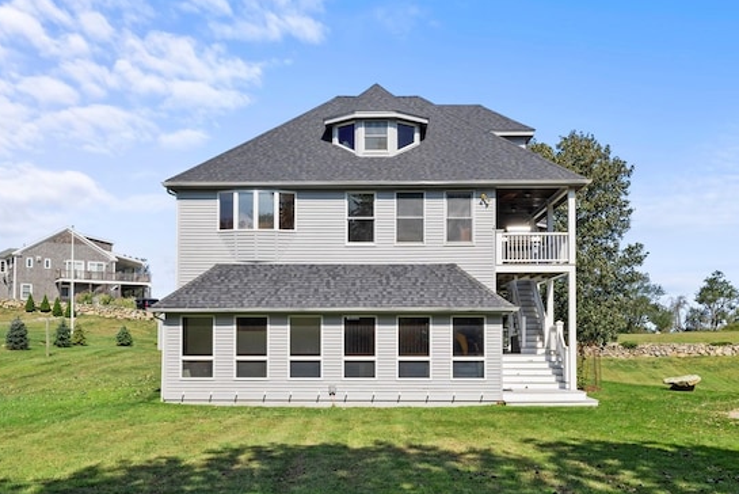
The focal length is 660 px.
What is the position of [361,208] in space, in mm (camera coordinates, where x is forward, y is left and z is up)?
(21322, 261, 1251)

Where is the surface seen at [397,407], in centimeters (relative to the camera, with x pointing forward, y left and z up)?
(1912, -83, -465)

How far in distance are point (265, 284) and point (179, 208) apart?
393 centimetres

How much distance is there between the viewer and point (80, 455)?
39.7 ft

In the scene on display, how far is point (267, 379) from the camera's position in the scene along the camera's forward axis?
19.7 m

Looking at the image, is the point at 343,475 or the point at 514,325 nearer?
the point at 343,475

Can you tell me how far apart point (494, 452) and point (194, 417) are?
327 inches

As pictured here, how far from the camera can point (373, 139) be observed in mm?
22278

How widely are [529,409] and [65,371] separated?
60.6 ft

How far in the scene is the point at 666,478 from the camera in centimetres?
1025

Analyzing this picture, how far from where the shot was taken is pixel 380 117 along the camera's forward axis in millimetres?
21946

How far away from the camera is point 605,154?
110 ft

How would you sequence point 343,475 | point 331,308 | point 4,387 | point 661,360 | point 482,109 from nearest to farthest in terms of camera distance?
point 343,475 < point 331,308 < point 4,387 < point 482,109 < point 661,360

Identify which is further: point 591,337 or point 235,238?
point 591,337

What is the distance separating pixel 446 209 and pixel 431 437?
8.93m

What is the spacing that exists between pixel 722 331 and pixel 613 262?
33816mm

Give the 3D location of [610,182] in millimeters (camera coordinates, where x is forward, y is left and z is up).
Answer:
(33313, -12204, 3258)

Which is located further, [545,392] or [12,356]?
[12,356]

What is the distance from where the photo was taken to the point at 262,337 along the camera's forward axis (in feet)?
65.1

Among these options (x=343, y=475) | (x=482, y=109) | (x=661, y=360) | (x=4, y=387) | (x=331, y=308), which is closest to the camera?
(x=343, y=475)

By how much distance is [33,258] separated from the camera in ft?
212

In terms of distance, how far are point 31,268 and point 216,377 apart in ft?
174

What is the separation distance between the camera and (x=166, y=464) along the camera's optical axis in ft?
37.0
